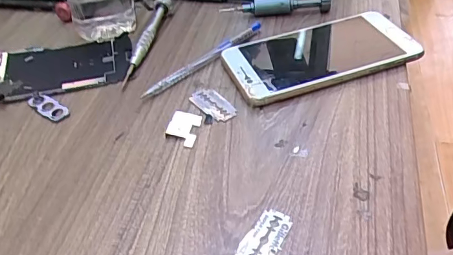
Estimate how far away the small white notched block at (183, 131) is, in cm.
33.2
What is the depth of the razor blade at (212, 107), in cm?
35.2
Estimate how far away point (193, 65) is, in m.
0.39
